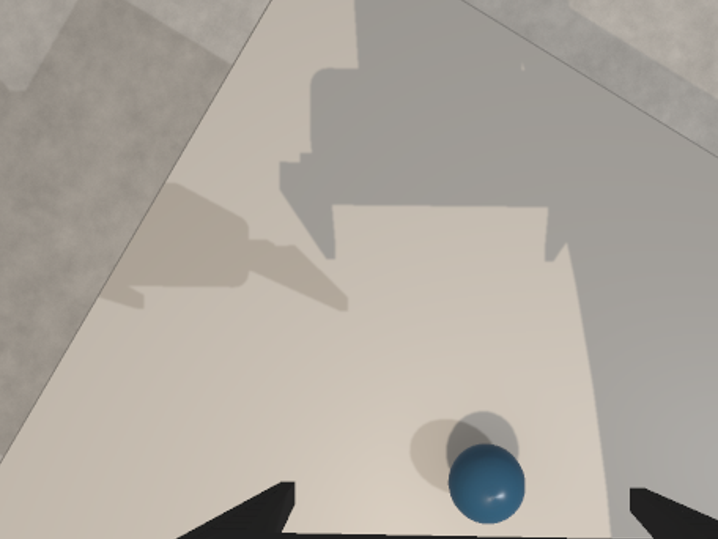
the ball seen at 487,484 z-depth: 244 millimetres
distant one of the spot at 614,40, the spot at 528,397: the spot at 614,40
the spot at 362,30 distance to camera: 299 millimetres
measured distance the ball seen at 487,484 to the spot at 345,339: 107 millimetres
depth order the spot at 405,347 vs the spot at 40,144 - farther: the spot at 40,144
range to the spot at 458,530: 282 millimetres
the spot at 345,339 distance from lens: 293 millimetres
